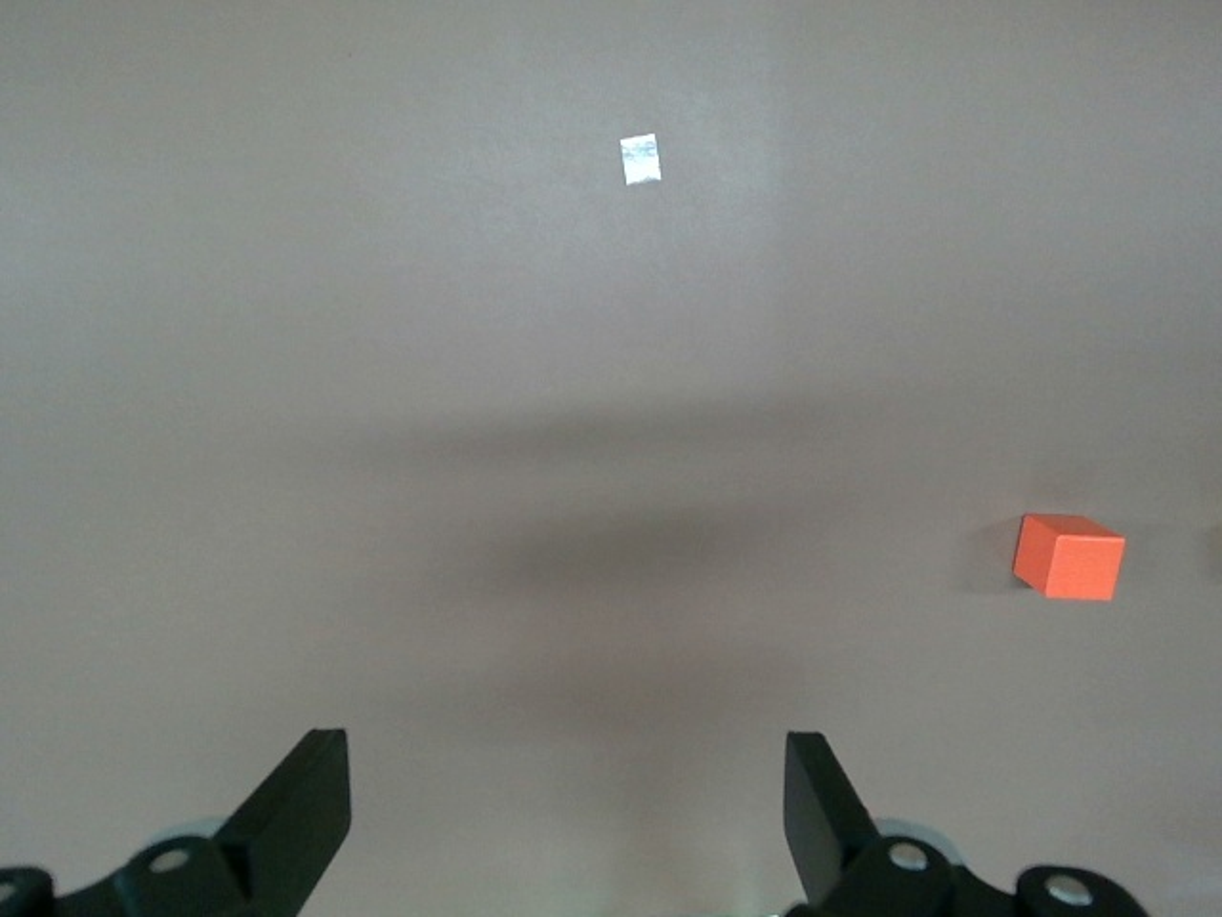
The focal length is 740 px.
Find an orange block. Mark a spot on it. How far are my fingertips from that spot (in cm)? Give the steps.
Where the fingertips would meet: at (570, 746), depth ~ 16.4 cm
Orange block: at (1066, 558), depth ~ 52.4 cm
Forward = object depth - fingertip depth = 52.4 - 16.4 = 36.0 cm
Right of the fingertips ~ 33.1 cm
Down from the fingertips ~ 0.3 cm
Straight-line distance = sqrt(forward**2 + right**2 + down**2) = sqrt(36.0**2 + 33.1**2 + 0.3**2) = 48.9 cm
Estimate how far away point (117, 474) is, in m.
0.556
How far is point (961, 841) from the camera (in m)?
0.637
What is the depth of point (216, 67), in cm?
48.8
